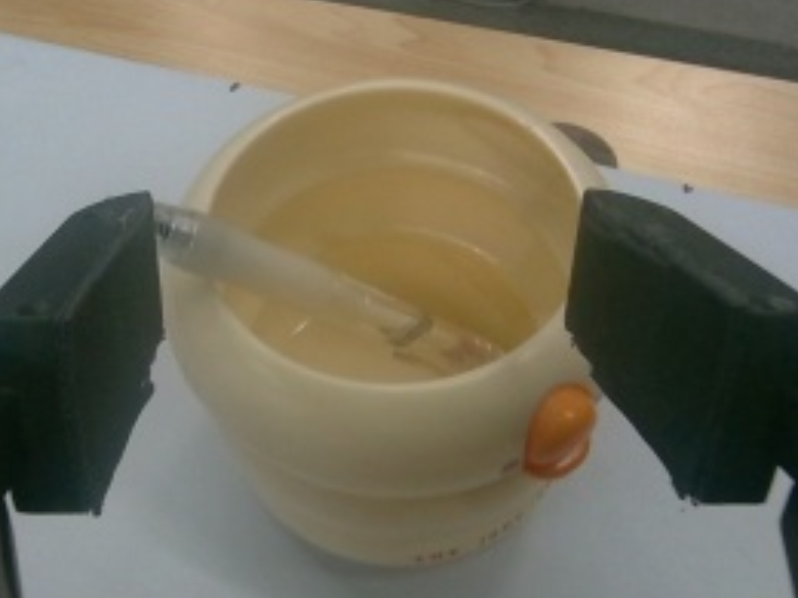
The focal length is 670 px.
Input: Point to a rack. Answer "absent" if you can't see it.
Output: absent
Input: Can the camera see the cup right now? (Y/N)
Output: Y.
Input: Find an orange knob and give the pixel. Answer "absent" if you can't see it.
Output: (560, 430)
